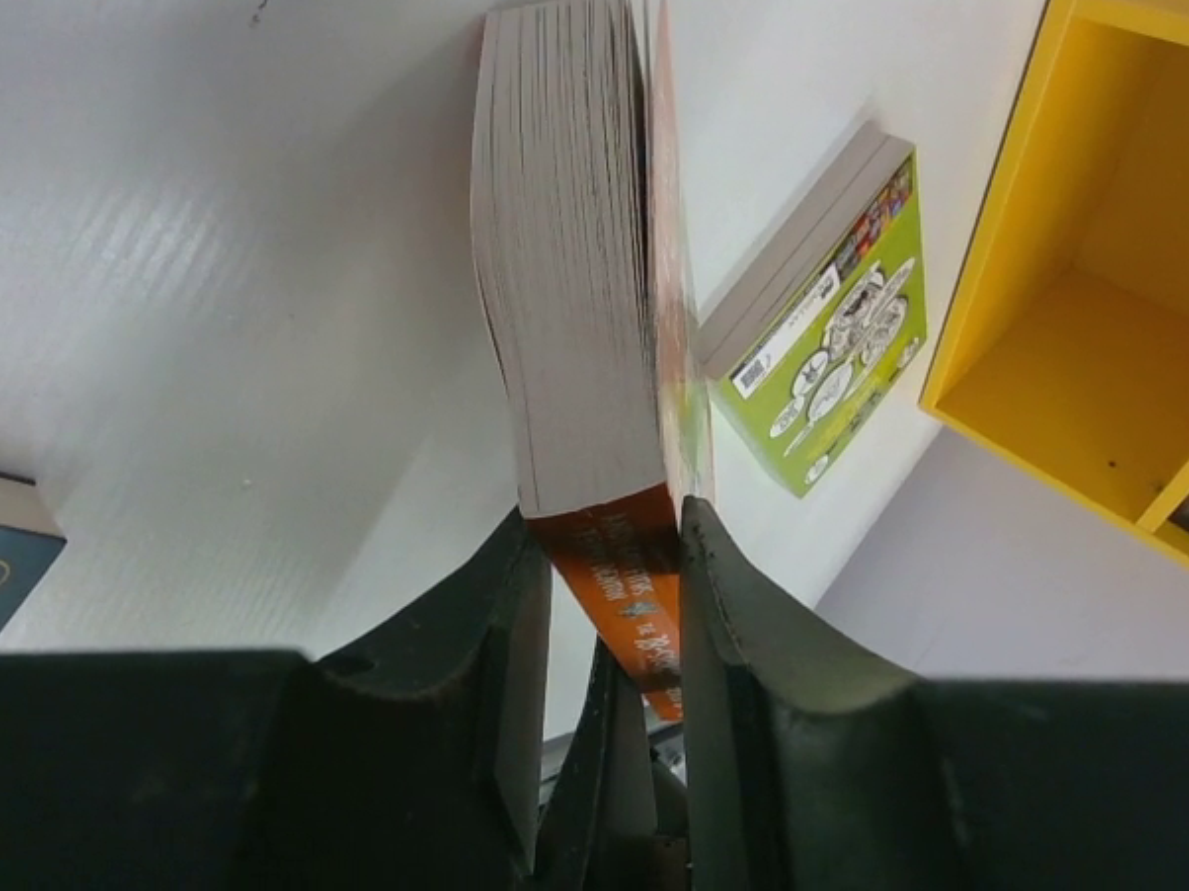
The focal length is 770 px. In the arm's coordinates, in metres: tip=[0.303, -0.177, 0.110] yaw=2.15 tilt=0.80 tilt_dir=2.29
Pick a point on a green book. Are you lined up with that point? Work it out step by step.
Green book: at (818, 326)
Spot straight below the gripper: (350, 313)
Error right in the image: about 0.199 m
Error up in the image: about -0.099 m
Image right, in the arm's axes = (cos(yaw), sin(yaw)) = (cos(2.15), sin(2.15)) = (-0.547, 0.837)
Image up, in the arm's axes = (-sin(yaw), cos(yaw)) = (-0.837, -0.547)
Move = error right * image right + error up * image up = 0.199 * (-0.547, 0.837) + (-0.099) * (-0.837, -0.547) = (-0.026, 0.221) m
New position = tip + move = (0.303, -0.177) + (-0.026, 0.221) = (0.277, 0.044) m
Distance to move = sqrt((-0.026)^2 + 0.221^2) = 0.223 m
Lined up (within 0.02 m)? 0.223 >= 0.02, so no
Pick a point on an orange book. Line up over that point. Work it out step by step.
Orange book: at (577, 218)
Spot straight below the gripper: (350, 313)
Error right in the image: about 0.020 m
Error up in the image: about 0.045 m
Image right, in the arm's axes = (cos(yaw), sin(yaw)) = (cos(2.15), sin(2.15)) = (-0.547, 0.837)
Image up, in the arm's axes = (-sin(yaw), cos(yaw)) = (-0.837, -0.547)
Move = error right * image right + error up * image up = 0.020 * (-0.547, 0.837) + 0.045 * (-0.837, -0.547) = (-0.049, -0.008) m
New position = tip + move = (0.303, -0.177) + (-0.049, -0.008) = (0.254, -0.185) m
Distance to move = sqrt((-0.049)^2 + (-0.008)^2) = 0.050 m
Lined up before the move (within 0.02 m)? 0.050 >= 0.02, so no
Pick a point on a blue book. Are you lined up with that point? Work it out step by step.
Blue book: at (14, 540)
Spot straight below the gripper: (350, 313)
Error right in the image: about -0.084 m
Error up in the image: about -0.001 m
Image right, in the arm's axes = (cos(yaw), sin(yaw)) = (cos(2.15), sin(2.15)) = (-0.547, 0.837)
Image up, in the arm's axes = (-sin(yaw), cos(yaw)) = (-0.837, -0.547)
Move = error right * image right + error up * image up = -0.084 * (-0.547, 0.837) + (-0.001) * (-0.837, -0.547) = (0.047, -0.070) m
New position = tip + move = (0.303, -0.177) + (0.047, -0.070) = (0.350, -0.247) m
Distance to move = sqrt(0.047^2 + (-0.070)^2) = 0.084 m
Lined up (within 0.02 m)? 0.084 >= 0.02, so no
